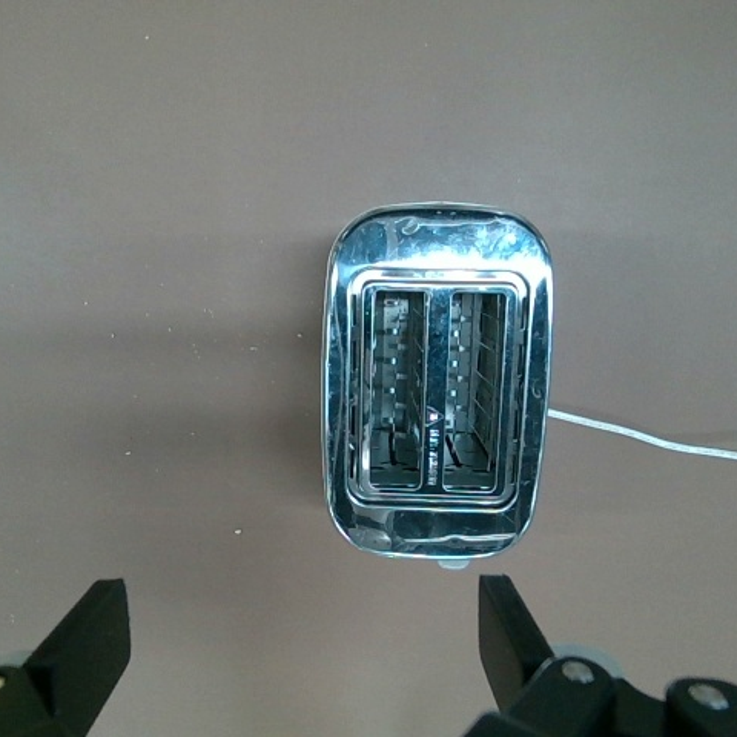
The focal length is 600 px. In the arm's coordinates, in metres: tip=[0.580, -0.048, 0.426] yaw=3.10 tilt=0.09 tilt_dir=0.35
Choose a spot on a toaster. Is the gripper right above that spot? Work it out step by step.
Toaster: pixel (439, 386)
Spot straight below the gripper: (355, 402)
Error right in the image ≈ 0.058 m
Error up in the image ≈ 0.010 m
Image right, in the arm's axes = (cos(yaw), sin(yaw)) = (cos(3.10), sin(3.10)) = (-0.999, 0.042)
Image up, in the arm's axes = (-sin(yaw), cos(yaw)) = (-0.042, -0.999)
Move = error right · image right + error up · image up = 0.058 · (-0.999, 0.042) + 0.010 · (-0.042, -0.999) = (-0.058, -0.008) m
Target = tip + move = (0.580, -0.048) + (-0.058, -0.008) = (0.522, -0.056) m
Length of the move = √((-0.058)² + (-0.008)²) = 0.059 m
Lined up (within 0.02 m)? 0.059 ≥ 0.02, so no
